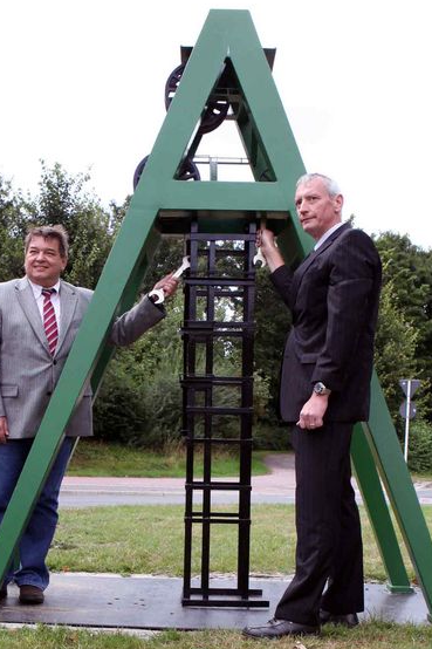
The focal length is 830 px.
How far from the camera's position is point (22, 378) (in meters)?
4.45

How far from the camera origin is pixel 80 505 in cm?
1189

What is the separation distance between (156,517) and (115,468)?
448 inches

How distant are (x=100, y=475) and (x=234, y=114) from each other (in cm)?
1591

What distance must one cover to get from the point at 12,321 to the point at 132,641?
71.0 inches

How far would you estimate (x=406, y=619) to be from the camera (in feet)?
14.3

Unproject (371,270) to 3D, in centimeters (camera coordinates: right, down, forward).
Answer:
(72, -25, 395)

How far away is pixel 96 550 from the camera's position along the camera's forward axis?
649 centimetres

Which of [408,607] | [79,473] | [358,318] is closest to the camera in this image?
[358,318]

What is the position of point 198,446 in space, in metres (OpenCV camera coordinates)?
(-0.50, 3.50, 23.69)

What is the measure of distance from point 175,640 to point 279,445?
97.2ft

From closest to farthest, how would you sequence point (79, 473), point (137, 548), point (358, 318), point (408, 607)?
point (358, 318) → point (408, 607) → point (137, 548) → point (79, 473)

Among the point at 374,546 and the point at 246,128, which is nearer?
the point at 246,128

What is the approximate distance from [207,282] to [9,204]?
2151 centimetres

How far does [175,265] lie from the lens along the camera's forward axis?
1312 inches

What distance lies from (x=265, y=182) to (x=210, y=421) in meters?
1.34

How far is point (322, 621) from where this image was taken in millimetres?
4171

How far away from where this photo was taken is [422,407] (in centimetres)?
3367

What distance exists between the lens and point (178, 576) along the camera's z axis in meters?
5.40

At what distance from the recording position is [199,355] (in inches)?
848

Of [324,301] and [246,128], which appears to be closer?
[324,301]

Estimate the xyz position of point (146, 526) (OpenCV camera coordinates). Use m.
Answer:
(-0.70, 2.04, 8.33)

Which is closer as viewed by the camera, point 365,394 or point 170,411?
point 365,394
